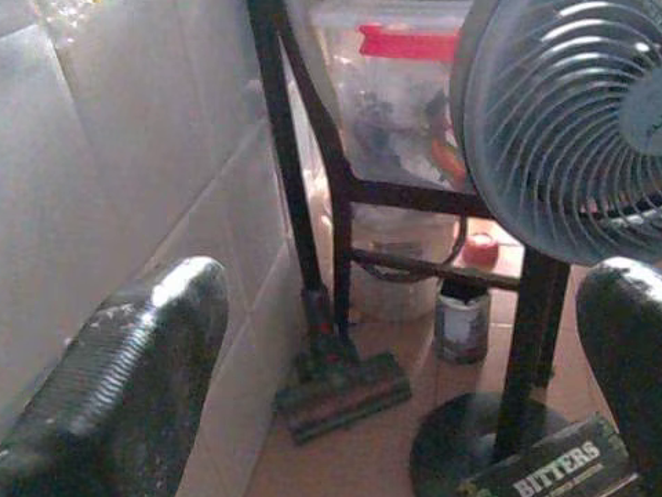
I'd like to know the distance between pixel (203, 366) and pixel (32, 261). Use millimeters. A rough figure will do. 375 millimeters
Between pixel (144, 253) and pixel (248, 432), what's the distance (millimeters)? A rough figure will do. 395 millimeters
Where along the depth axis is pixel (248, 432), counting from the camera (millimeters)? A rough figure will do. 826 millimeters
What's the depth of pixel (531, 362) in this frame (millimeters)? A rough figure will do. 670 millimeters
